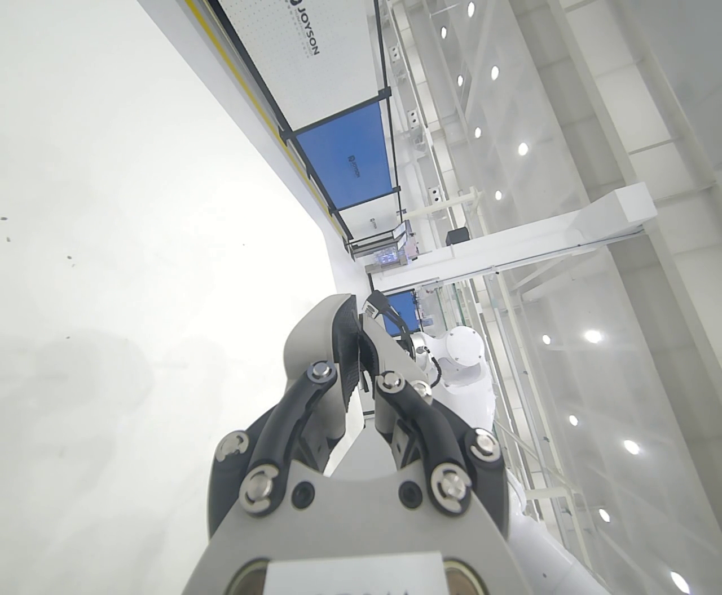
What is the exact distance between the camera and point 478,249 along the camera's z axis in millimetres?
3130

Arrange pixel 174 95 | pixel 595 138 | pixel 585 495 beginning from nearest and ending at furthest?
pixel 174 95
pixel 595 138
pixel 585 495

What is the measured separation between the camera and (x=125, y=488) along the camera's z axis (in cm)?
15.4

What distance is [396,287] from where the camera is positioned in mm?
3669

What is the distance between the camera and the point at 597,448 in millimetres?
3262

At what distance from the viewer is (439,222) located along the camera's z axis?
4481mm

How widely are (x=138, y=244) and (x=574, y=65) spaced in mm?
4266

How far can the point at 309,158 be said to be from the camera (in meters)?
2.346

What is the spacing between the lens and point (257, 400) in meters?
0.297

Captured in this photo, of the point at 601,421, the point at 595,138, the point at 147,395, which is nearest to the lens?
the point at 147,395

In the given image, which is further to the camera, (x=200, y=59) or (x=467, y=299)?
(x=467, y=299)

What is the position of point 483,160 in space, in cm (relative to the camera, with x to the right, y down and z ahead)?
(212.9, -259.0, 426.2)

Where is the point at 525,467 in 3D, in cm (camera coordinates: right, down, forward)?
(297.2, 271.0, 444.5)

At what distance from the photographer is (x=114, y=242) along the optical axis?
0.185 m

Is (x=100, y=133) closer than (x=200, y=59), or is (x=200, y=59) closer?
(x=100, y=133)

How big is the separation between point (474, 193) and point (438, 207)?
610 mm

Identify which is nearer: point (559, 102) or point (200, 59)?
point (200, 59)

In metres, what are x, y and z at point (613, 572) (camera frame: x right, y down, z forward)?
(3.465, 3.492, 3.127)

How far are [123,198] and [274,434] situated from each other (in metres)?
0.240

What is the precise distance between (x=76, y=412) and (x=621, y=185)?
150.91 inches

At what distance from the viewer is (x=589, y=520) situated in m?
3.529

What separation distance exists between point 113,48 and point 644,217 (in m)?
3.374

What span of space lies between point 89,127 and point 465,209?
514.8 centimetres
